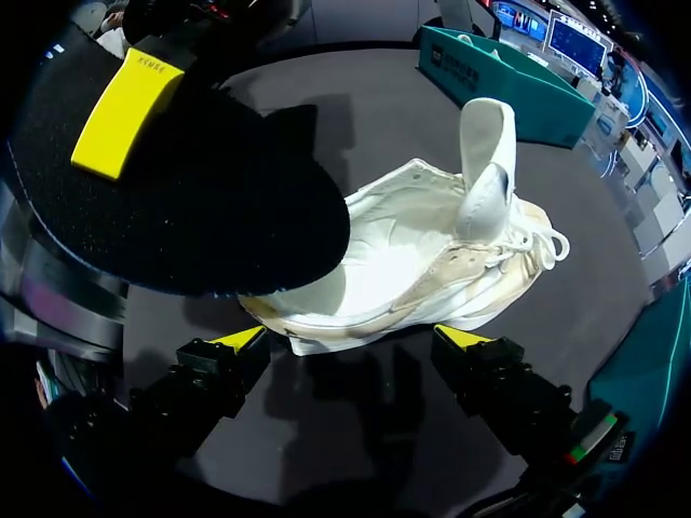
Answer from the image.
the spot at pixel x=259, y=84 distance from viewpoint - 0.483 m
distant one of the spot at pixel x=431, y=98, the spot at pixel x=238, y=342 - the spot at pixel x=431, y=98
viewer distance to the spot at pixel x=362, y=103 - 0.369 m
